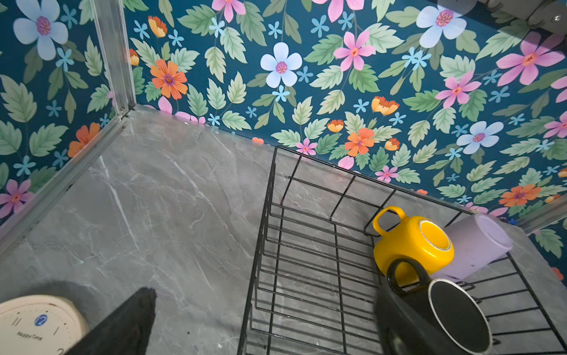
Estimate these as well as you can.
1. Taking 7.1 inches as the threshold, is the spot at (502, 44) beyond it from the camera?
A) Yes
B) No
A) Yes
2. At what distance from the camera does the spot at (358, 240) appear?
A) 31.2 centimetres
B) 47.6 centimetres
B) 47.6 centimetres
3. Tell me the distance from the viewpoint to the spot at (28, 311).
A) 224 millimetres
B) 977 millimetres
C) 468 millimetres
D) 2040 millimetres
A) 224 millimetres
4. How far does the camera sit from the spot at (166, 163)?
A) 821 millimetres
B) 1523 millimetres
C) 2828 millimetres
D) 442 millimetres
D) 442 millimetres
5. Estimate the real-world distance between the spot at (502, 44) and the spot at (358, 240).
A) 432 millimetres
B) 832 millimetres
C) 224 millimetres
A) 432 millimetres
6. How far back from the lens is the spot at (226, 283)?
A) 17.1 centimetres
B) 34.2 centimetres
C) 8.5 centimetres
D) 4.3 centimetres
B) 34.2 centimetres
